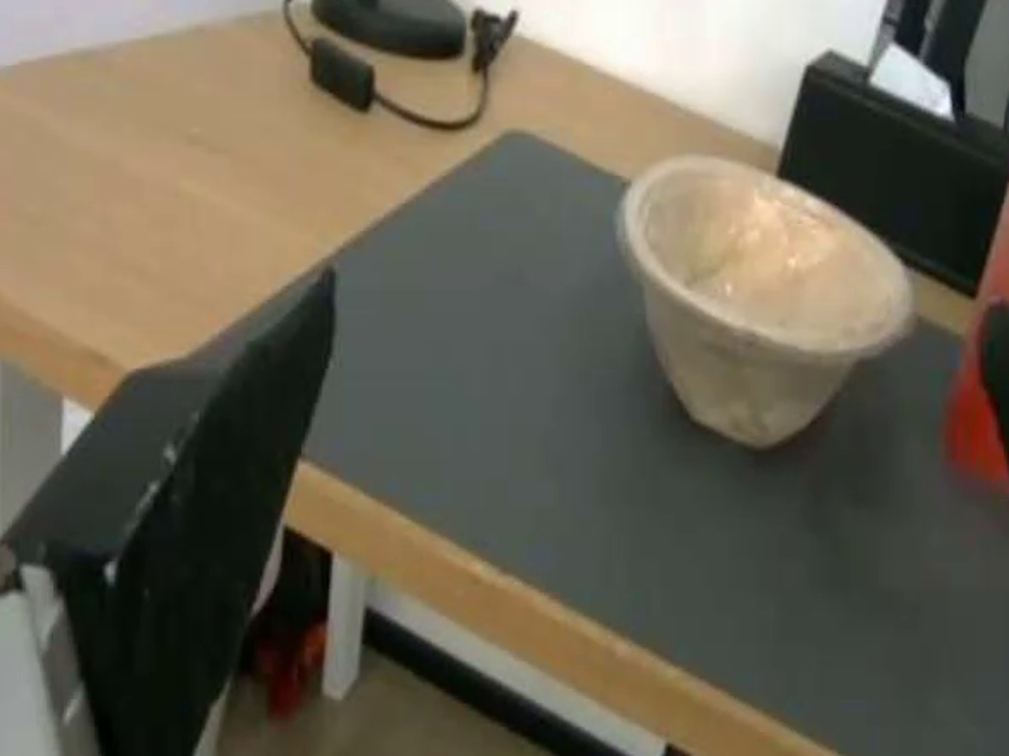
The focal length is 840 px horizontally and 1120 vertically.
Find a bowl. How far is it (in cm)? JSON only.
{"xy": [772, 290], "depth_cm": 49.9}
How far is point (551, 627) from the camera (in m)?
0.325
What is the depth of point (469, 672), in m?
1.276
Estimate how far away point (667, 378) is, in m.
0.421
